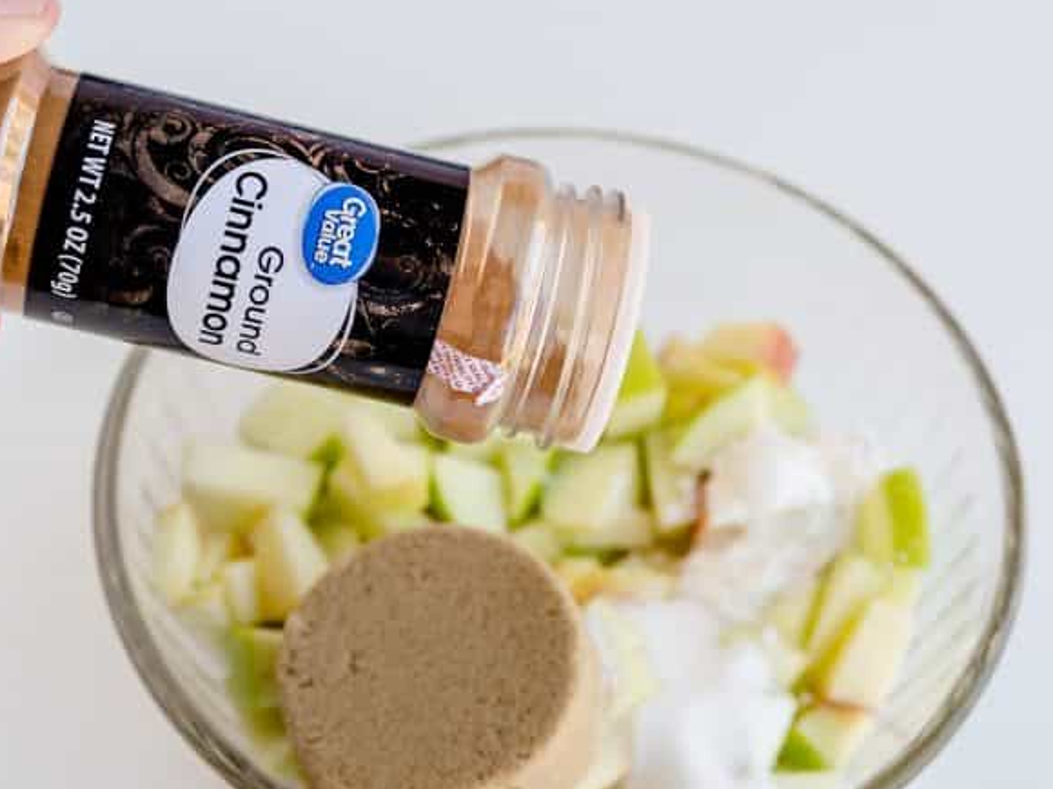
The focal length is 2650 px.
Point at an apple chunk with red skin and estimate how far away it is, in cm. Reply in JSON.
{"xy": [754, 347], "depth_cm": 65.4}
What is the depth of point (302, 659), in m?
0.573
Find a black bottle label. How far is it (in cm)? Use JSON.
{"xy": [244, 238], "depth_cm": 48.1}
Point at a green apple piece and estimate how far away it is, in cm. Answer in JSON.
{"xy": [244, 483], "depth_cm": 61.6}
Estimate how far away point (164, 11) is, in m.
0.758
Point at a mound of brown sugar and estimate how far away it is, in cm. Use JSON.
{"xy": [442, 690], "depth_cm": 56.6}
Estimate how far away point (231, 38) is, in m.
0.752
